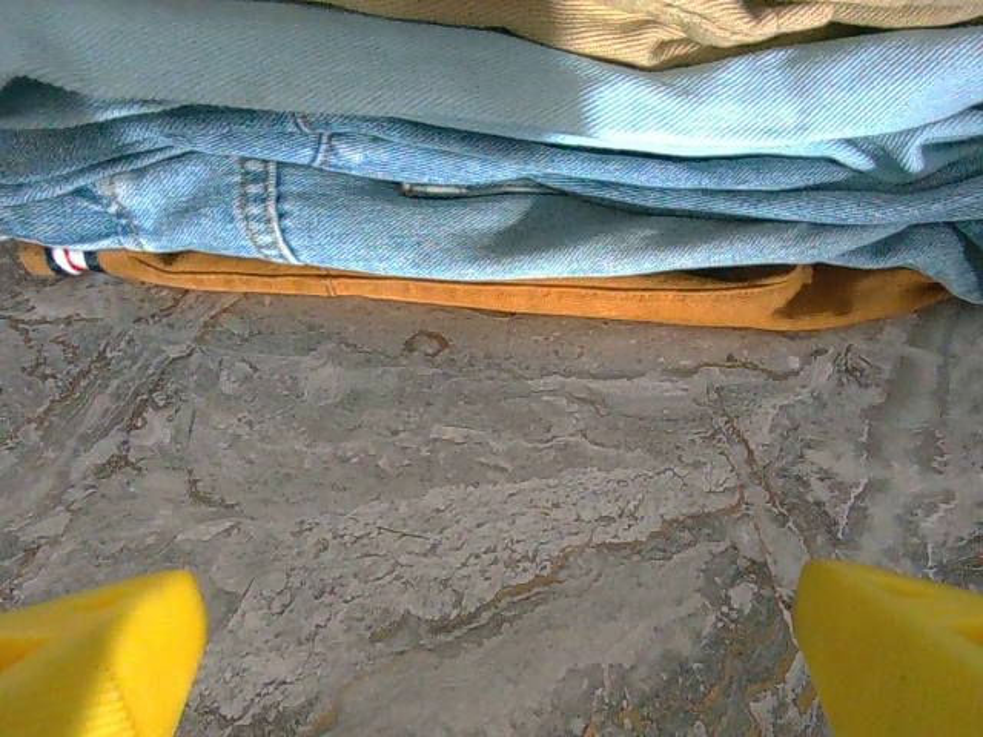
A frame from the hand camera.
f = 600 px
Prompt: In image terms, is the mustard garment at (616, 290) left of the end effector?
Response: No

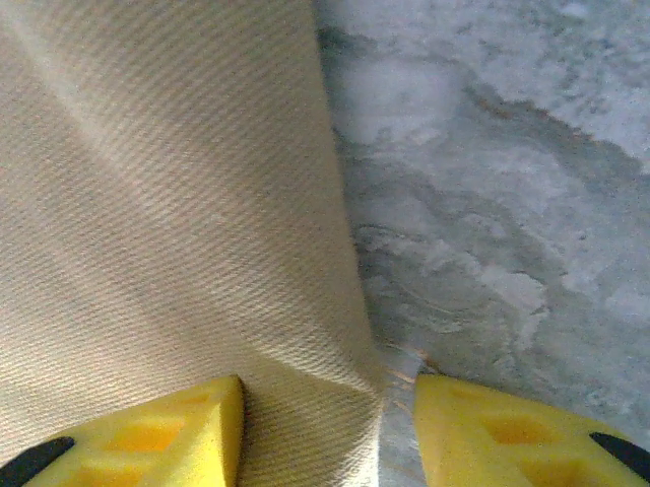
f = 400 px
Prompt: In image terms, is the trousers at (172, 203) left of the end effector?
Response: Yes

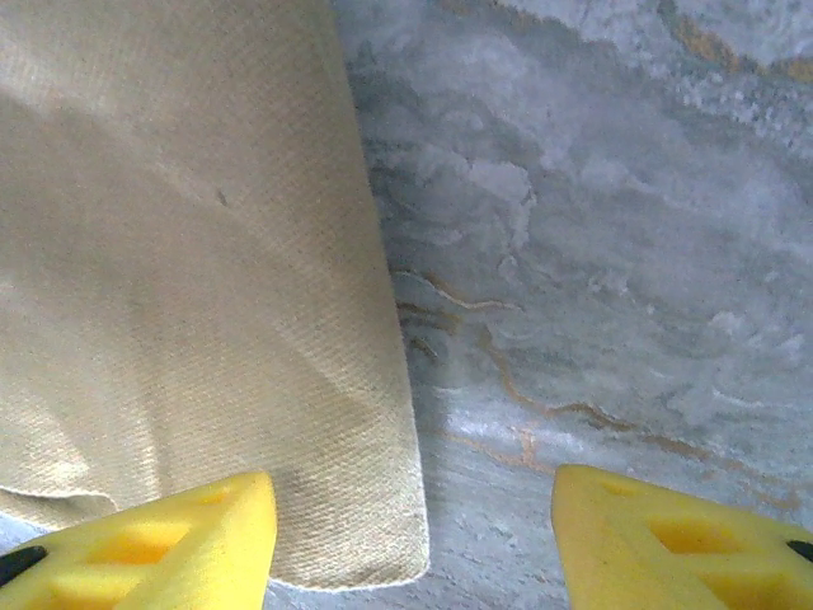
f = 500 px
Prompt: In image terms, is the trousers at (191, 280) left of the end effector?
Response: Yes

